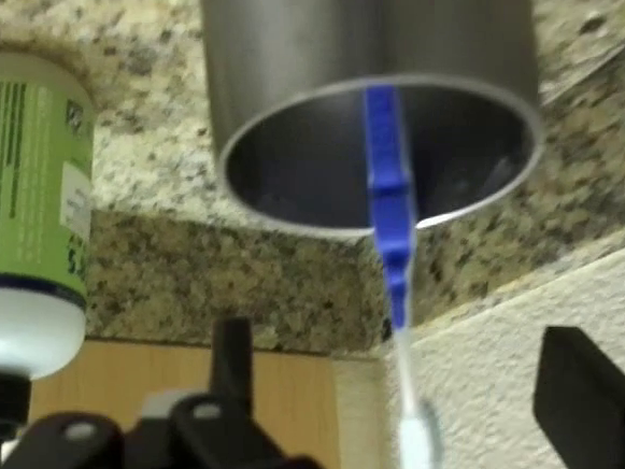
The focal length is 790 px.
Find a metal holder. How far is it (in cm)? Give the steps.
Position in the image: (304, 14)
Edge pixels: (206, 63), (536, 40)
Apparent size = sqrt((536 - 206)**2 + (63 - 40)**2) = 331 px
Real size ~ 7.8 cm
Depth = focal length * real size / apparent size = 790 * 7.8 / 331 = 18.6 cm
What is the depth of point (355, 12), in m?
0.17
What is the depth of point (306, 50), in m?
0.17
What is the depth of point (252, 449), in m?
0.11
